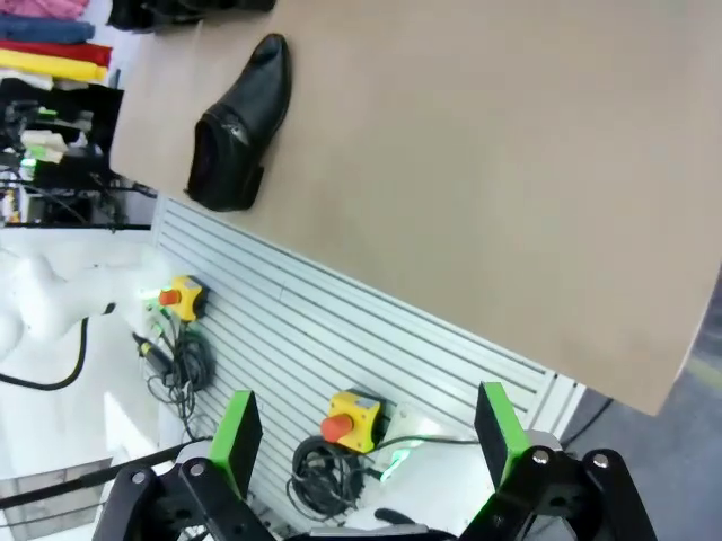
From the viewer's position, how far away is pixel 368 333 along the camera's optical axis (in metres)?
0.655

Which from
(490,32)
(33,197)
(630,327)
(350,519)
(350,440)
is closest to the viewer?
(630,327)

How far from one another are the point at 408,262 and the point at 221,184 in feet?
0.907

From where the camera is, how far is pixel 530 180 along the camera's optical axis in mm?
378

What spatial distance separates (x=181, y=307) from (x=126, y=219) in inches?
89.14

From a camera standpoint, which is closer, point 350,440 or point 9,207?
point 350,440

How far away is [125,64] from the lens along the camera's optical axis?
2.564 meters

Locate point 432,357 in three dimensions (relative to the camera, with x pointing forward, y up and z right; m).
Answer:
(0.594, -0.117, 0.107)

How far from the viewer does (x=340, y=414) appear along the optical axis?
2.007ft

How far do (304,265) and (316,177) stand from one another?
22.9cm

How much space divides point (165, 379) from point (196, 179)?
64.0 centimetres

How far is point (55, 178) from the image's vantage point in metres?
2.370

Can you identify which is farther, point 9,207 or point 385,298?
point 9,207

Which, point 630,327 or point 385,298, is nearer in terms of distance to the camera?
point 630,327

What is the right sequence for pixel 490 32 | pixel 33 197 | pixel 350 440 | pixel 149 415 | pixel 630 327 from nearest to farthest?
pixel 630 327, pixel 490 32, pixel 350 440, pixel 149 415, pixel 33 197

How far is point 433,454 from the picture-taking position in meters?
0.562

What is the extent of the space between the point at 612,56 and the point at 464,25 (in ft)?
0.562

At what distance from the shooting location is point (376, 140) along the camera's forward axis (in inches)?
18.60

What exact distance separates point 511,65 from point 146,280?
2.893ft

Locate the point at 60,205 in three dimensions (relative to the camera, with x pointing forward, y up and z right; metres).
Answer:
(2.844, 0.634, -2.594)

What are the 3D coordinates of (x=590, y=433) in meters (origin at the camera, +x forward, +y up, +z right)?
(1.105, -0.493, 0.734)

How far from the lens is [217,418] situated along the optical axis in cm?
90.4

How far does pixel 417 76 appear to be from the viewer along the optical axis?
0.435 metres
